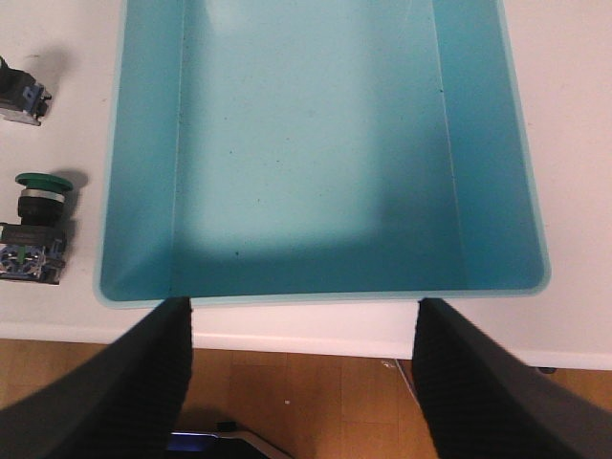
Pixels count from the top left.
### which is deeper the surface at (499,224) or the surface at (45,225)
surface at (45,225)

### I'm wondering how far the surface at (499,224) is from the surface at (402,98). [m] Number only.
0.140

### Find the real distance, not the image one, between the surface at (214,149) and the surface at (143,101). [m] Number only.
0.070

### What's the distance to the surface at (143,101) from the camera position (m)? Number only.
0.313

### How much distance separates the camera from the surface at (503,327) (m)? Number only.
0.336

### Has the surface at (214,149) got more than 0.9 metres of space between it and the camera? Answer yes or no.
No.

